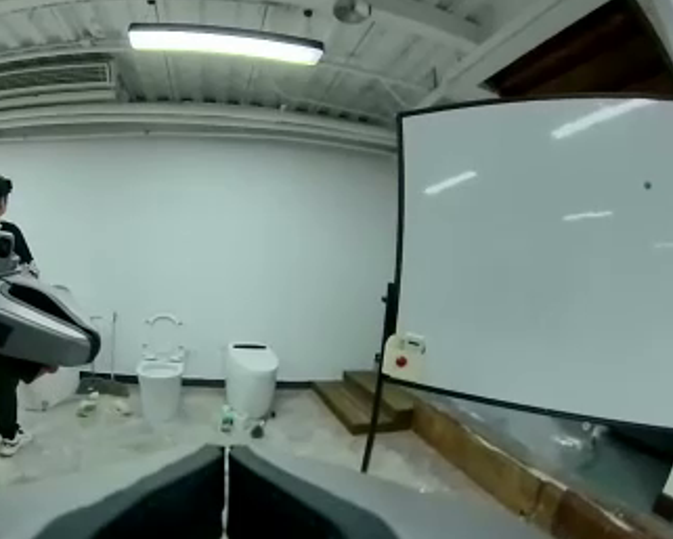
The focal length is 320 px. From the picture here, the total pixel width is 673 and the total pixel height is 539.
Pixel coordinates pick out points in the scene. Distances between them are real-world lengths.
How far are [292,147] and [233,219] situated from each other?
96.0 centimetres

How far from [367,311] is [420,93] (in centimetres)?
217.8

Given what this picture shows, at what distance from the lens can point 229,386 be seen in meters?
2.37

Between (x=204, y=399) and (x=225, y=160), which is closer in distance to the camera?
(x=204, y=399)

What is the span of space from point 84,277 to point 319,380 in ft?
8.53

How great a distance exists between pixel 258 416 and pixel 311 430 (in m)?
0.43

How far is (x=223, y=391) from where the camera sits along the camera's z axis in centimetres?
275.2

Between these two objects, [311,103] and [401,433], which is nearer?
[401,433]

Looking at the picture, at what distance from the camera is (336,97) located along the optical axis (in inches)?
117.30

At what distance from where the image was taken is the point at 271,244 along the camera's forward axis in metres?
3.03

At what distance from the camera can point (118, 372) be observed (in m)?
2.40

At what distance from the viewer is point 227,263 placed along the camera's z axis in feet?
9.38

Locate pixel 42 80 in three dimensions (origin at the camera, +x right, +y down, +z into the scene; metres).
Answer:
(-2.166, -1.612, 1.583)

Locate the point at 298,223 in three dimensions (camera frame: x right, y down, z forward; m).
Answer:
(-0.361, -0.461, 3.146)

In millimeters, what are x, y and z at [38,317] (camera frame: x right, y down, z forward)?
(-187, 30, 141)

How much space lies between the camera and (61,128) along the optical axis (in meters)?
2.15

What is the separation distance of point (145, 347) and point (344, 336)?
1994 mm

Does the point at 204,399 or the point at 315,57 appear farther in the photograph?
the point at 204,399

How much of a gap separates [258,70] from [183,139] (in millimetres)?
971

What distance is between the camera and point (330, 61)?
7.106ft

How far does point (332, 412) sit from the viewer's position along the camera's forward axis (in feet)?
8.69
